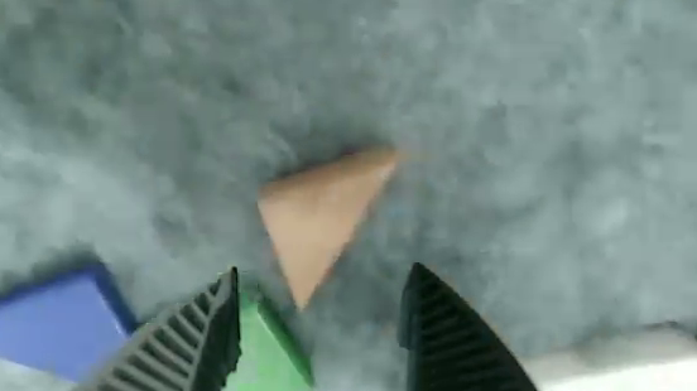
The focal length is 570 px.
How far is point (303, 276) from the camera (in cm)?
13.7
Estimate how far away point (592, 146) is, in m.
0.138
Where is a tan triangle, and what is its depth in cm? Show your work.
Pixel: (317, 210)
Endpoints: (276, 180), (354, 233)
Size in pixels = √((354 - 276)² + (233 - 180)²) = 94 px
Actual size ≈ 2.2 cm
Depth = focal length · actual size / size in pixels = 570 · 2.2 / 94 = 13.3 cm
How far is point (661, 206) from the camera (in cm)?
14.7
